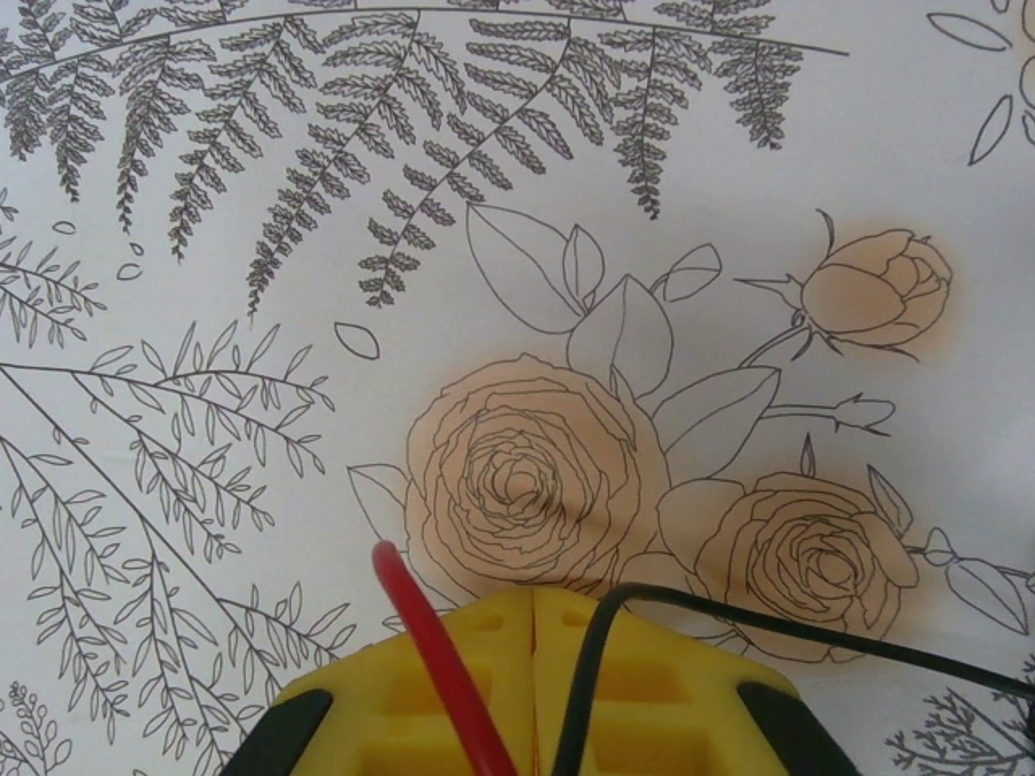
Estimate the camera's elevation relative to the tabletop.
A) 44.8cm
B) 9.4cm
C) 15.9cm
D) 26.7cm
B
